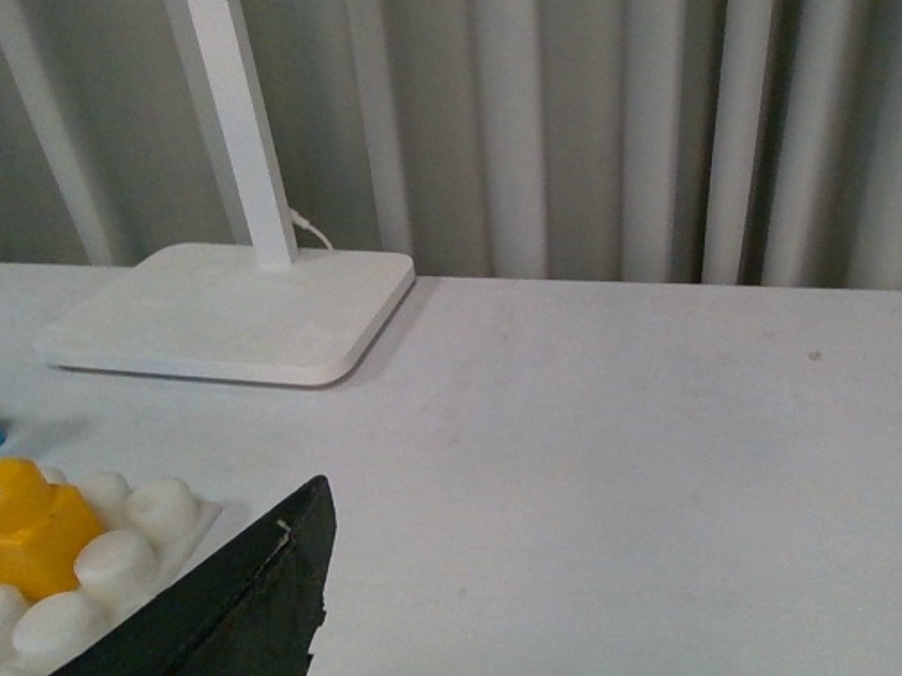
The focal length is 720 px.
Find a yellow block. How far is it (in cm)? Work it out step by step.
Position in the image: (22, 524)
Edges: (43, 472), (43, 598)
Size in the image = 598 - 472 = 126 px
Physical size ≈ 4.7 cm
Depth = focal length · physical size / size in the image = 720 · 4.7 / 126 = 26.9 cm
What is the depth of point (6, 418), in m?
0.406
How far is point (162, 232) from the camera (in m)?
0.620
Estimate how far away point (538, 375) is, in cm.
43.4
